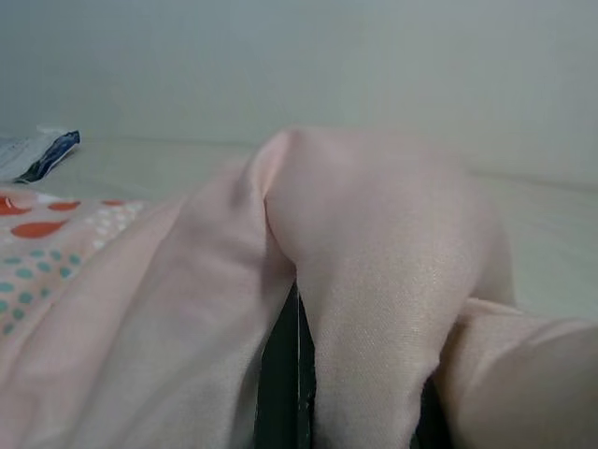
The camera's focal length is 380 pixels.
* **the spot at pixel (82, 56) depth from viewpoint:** 909 mm
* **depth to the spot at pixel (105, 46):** 892 mm
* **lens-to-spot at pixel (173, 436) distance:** 79 mm
